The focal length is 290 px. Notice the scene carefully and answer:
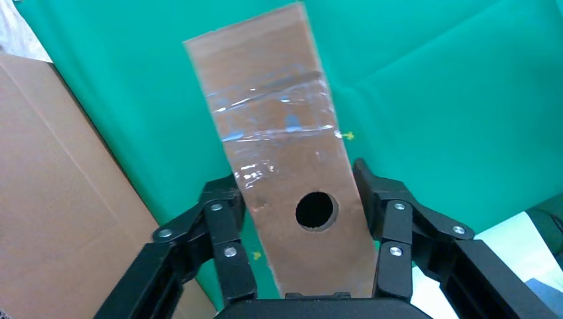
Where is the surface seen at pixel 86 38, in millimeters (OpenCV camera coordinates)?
(-224, -139, 331)

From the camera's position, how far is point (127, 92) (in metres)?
0.341

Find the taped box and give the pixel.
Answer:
(279, 113)

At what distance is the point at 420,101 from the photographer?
1.139 feet

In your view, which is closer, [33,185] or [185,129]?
[33,185]

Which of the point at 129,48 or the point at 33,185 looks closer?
the point at 33,185

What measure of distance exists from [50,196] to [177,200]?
143 mm

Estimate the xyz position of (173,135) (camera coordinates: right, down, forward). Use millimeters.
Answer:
(-132, -30, 353)

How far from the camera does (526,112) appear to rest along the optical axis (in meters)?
0.347

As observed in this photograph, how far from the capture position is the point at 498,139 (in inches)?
14.00

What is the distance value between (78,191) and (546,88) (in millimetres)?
526

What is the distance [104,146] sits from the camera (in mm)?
347

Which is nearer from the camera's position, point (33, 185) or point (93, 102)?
point (33, 185)

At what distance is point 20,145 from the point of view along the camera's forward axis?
24.1 centimetres

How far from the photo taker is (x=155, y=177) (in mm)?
361

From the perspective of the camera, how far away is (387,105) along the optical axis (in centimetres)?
35.0

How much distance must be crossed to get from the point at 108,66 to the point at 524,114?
1.641 ft

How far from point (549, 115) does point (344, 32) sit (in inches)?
10.53
